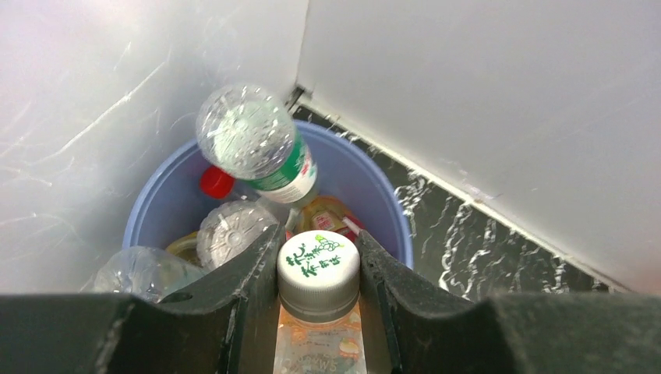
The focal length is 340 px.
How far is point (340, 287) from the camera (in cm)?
11.1
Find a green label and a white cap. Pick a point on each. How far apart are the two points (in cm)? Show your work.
Green label: at (273, 182), depth: about 26.2 cm
White cap: at (317, 256), depth: about 11.8 cm
Gap in the image plane: about 4.7 cm
Depth gap = 26.2 - 11.8 = 14.4 cm
Distance = sqrt(gap in the image plane^2 + depth gap^2) = sqrt(4.7^2 + 14.4^2) = 15.1 cm
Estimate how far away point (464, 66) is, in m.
0.46
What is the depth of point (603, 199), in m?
0.53
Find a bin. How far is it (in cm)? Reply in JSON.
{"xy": [171, 209], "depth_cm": 32.1}
